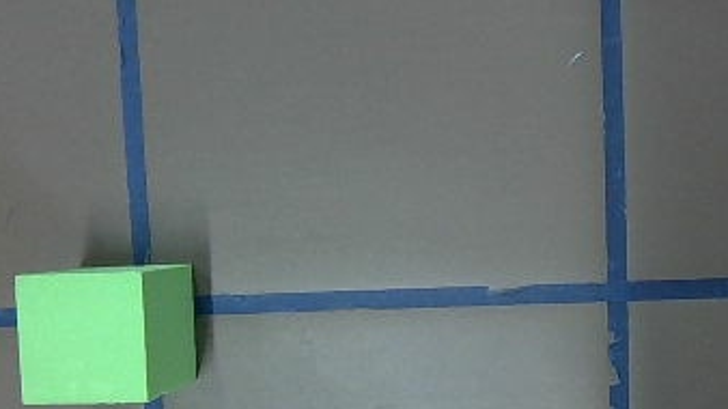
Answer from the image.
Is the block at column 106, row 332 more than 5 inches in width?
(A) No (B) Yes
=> A
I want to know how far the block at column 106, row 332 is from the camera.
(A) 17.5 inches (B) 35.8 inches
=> A
